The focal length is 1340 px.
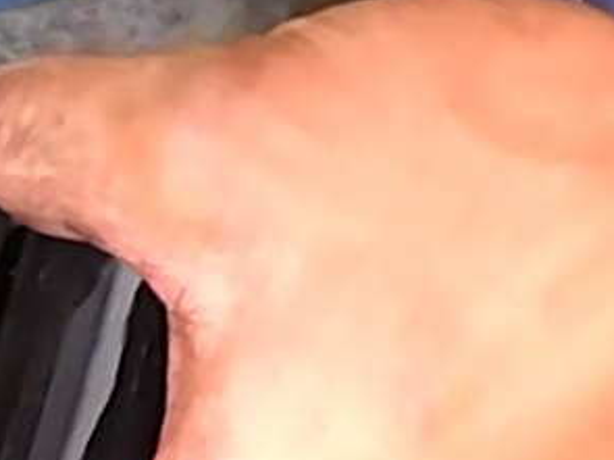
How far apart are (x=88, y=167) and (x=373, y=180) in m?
0.04

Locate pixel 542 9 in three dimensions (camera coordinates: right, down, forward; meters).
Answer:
(0.028, -0.026, 0.163)

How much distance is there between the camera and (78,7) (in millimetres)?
429

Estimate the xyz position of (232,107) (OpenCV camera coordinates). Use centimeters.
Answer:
(-0.8, -1.4, 15.0)

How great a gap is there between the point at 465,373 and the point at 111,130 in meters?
0.05

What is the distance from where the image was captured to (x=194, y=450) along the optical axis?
0.525 feet

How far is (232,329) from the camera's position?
0.16 meters

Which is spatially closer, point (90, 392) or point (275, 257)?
point (275, 257)

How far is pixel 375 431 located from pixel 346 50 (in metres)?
0.04

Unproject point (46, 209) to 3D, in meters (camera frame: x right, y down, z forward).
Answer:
(-0.033, -0.003, 0.169)

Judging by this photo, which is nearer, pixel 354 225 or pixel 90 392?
pixel 354 225

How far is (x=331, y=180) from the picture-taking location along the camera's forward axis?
151mm

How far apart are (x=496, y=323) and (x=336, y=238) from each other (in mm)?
21

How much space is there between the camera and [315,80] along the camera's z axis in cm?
15.3

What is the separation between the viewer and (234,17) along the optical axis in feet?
1.42

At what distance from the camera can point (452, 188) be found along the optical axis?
0.15 meters

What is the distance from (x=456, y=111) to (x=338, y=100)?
0.01 meters

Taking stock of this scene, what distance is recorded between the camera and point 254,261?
0.504 ft

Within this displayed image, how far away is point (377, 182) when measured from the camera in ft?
0.50

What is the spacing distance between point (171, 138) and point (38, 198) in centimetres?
2.6
